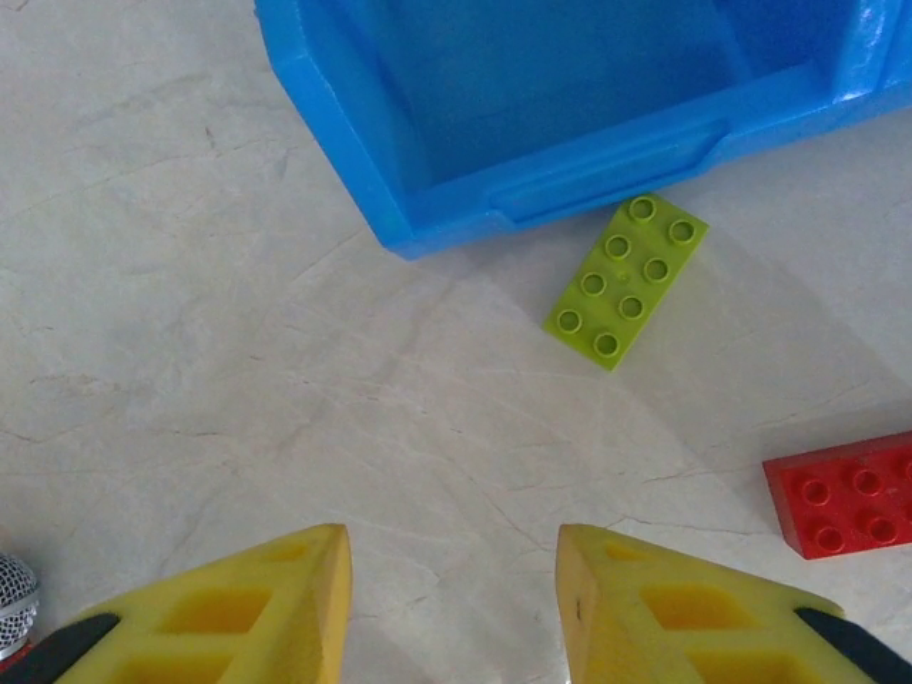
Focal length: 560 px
Operator: Distance, the red lego near column 841, row 498 to the lime green lego near column 637, row 257 in cm? Use a full sentence.
Robot: The distance of the red lego near column 841, row 498 from the lime green lego near column 637, row 257 is about 10.7 cm.
Operator: I'm wondering whether the lime green lego near column 637, row 257 is less wide than 2 cm. Return a boolean.
Robot: false
Operator: What's the range from the camera to the lime green lego near column 637, row 257 in cm? Use a full sentence.
Robot: From the lens, the lime green lego near column 637, row 257 is about 20.5 cm away.
Operator: How long is the lime green lego near column 637, row 257 at its longest point in cm? Use a full sentence.
Robot: The length of the lime green lego near column 637, row 257 is about 6.2 cm.
